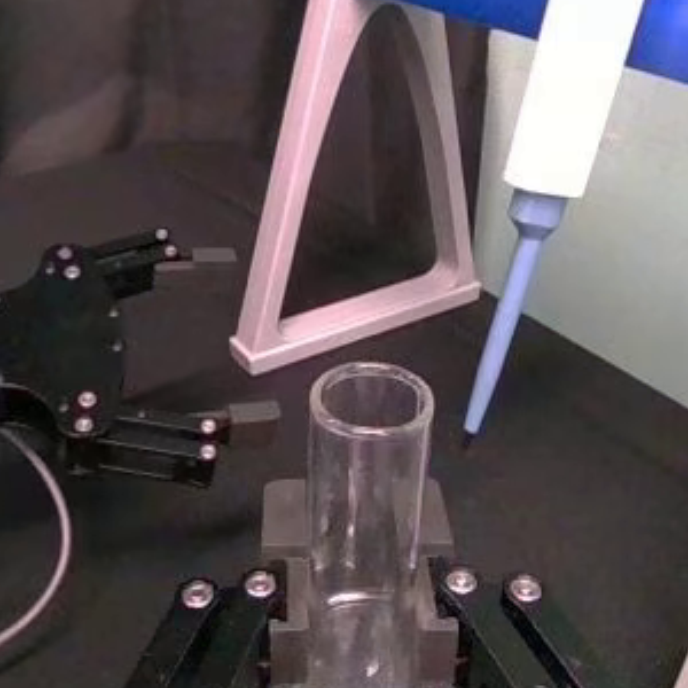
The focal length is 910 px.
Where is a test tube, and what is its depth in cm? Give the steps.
Location: (368, 407)
Edges: (310, 524), (418, 528)
Size in pixels = √((418 - 310)² + (528 - 524)²) = 108 px
True size ≈ 1.7 cm
Depth = focal length · true size / size in pixels = 910 · 1.7 / 108 = 14.3 cm
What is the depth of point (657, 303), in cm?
82.3
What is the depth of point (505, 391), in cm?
48.9
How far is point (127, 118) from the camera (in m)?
0.790
